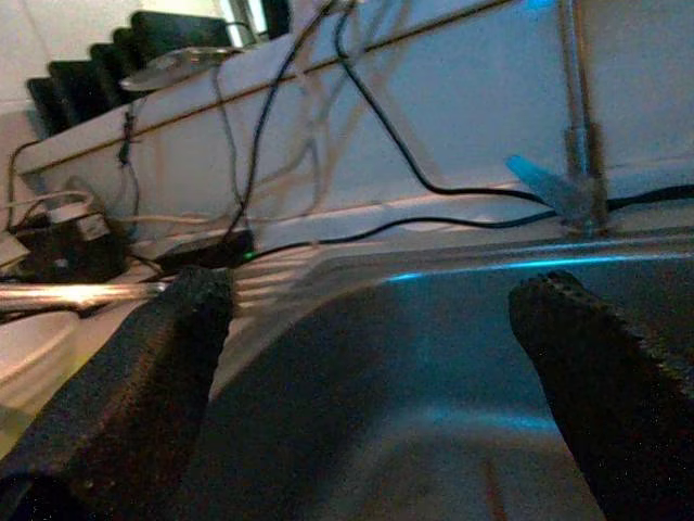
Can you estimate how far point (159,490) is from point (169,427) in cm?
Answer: Approx. 1 cm.
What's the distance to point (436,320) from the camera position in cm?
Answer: Approx. 40 cm.
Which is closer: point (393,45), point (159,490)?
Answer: Point (159,490).
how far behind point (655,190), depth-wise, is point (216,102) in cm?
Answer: Approx. 16 cm.
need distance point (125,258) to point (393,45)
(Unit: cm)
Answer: Approx. 56 cm.
